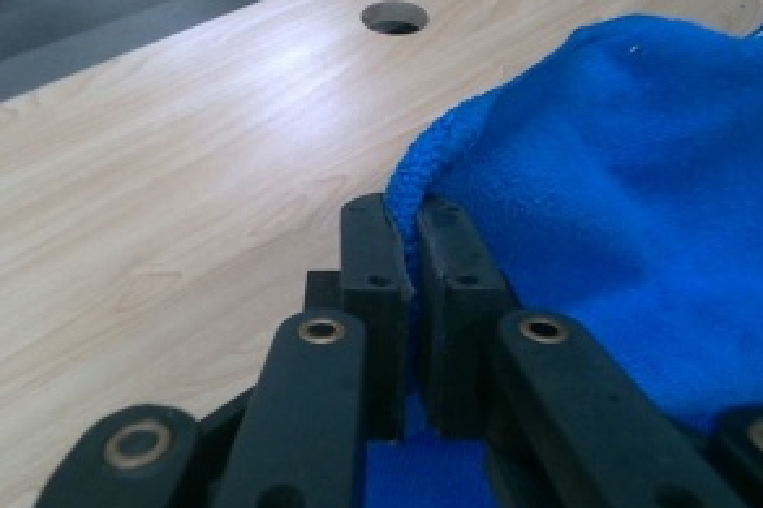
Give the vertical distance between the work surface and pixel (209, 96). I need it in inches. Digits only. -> 0.0
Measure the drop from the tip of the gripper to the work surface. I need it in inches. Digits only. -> 4.9
